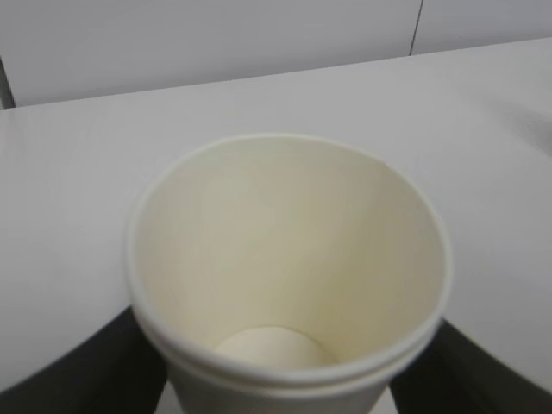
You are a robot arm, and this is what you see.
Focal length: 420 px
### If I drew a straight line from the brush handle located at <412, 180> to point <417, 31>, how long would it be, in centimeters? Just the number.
brush handle not visible

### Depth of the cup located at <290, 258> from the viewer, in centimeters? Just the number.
14

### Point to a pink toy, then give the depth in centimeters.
not visible

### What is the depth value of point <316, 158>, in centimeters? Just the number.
12

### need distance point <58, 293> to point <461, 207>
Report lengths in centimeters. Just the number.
20

